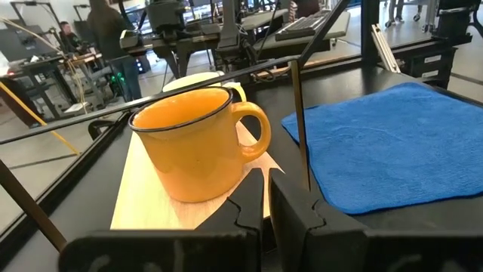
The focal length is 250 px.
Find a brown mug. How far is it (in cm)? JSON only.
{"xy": [198, 143], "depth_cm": 22.4}
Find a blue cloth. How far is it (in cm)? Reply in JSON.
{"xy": [385, 140], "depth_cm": 35.4}
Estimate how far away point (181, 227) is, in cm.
23.4
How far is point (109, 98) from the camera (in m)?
3.77
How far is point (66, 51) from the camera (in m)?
3.50
